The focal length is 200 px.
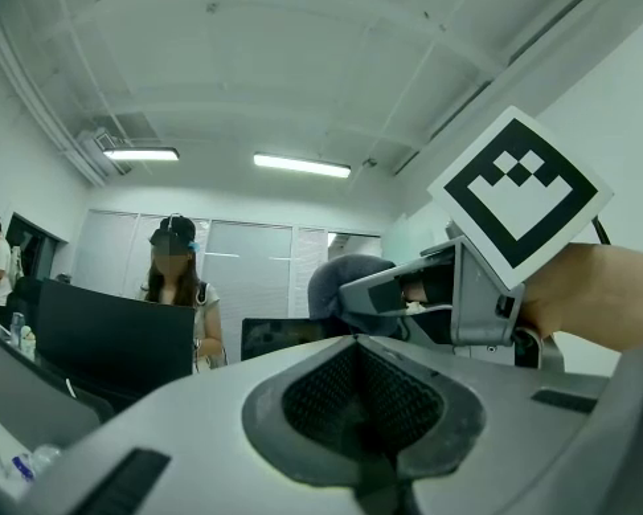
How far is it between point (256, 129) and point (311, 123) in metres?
0.83

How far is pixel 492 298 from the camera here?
7.5 cm

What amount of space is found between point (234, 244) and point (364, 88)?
8.413ft

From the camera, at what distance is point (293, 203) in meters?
2.92

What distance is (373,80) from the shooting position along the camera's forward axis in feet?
5.62

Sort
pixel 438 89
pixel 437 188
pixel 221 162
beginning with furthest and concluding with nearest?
pixel 221 162
pixel 438 89
pixel 437 188

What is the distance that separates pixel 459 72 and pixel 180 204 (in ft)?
13.13

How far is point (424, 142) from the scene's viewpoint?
2.43 metres

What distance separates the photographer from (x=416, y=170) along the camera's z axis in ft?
9.31

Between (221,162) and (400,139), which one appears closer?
(400,139)

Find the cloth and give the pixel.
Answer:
[342, 282]

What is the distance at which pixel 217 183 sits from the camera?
2.76 meters

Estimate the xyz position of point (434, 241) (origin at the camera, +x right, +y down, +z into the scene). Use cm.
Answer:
(138.1, -18.0, 219.7)

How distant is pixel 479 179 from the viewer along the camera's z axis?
7.2 centimetres

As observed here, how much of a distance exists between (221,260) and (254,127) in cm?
190.9

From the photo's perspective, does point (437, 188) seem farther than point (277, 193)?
No

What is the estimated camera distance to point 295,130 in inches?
101.24

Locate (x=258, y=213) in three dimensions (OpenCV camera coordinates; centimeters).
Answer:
(-90.2, -61.0, 277.8)
